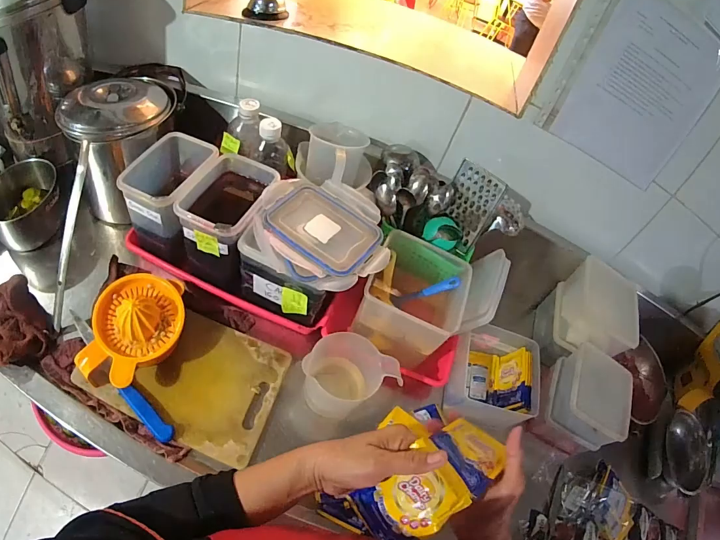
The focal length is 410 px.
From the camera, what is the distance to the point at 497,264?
62.9 cm

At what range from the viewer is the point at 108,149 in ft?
1.84

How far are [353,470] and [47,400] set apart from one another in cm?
46.4

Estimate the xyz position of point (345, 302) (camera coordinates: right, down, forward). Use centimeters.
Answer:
(-2.2, 5.0, 63.1)

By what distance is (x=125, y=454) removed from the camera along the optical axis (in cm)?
43.0

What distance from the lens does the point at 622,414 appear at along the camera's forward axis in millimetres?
535

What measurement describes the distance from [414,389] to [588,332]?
332mm

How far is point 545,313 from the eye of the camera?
742mm

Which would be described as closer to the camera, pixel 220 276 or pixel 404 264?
pixel 220 276

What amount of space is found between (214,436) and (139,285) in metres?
0.25

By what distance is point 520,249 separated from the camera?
919 millimetres

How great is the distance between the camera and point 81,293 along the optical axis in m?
0.54

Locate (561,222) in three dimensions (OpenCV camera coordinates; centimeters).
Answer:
(38.6, -9.4, 70.0)

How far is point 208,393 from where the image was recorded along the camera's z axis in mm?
522

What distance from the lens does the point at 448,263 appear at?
2.021ft

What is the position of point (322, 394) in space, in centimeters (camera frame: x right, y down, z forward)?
(-5.0, 16.9, 53.2)

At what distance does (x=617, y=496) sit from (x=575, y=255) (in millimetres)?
454

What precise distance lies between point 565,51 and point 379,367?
0.52 m

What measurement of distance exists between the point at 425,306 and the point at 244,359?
30.3 cm
